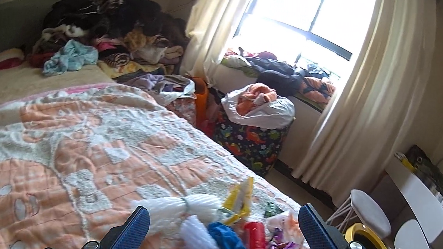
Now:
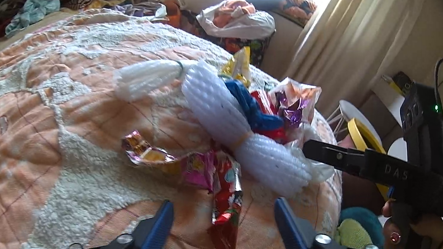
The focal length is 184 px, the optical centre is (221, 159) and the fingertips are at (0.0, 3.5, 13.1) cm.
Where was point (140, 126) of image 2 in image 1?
out of view
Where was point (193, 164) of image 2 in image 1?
out of view
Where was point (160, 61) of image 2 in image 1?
[170, 198]
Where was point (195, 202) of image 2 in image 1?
out of view
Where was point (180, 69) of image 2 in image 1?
[186, 208]
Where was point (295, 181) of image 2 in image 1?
out of view
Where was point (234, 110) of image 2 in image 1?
out of view
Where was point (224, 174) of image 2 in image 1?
out of view
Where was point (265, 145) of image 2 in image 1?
out of view
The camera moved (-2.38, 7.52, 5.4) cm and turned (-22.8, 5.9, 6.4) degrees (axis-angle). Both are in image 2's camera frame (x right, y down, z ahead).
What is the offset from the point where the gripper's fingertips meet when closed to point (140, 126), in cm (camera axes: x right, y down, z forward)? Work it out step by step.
Same point in image 1: out of view, so can't triangulate
Depth by eye ≈ 14.8 cm
Right of the camera ≈ -7.1 cm
Down from the camera ≈ -2.8 cm
From the fingertips = (right, down, depth) - fingertips = (-7.1, -2.8, 14.8) - (0.0, 3.5, 13.1) = (-7.1, -6.3, 1.7) cm
Between the fingers? no
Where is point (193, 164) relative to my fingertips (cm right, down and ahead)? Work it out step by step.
Same point in image 1: out of view, so can't triangulate
Depth by eye ≈ 12.6 cm
Right of the camera = (x - centre x) × depth / focal length = (193 - 221) × 12.6 / 184 = -1.9 cm
Down from the camera = (y - centre y) × depth / focal length = (164 - 159) × 12.6 / 184 = 0.3 cm
From the fingertips = (right, down, depth) - fingertips = (-1.9, 0.3, 12.6) - (0.0, 3.5, 13.1) = (-1.9, -3.2, -0.5) cm
Between the fingers? no
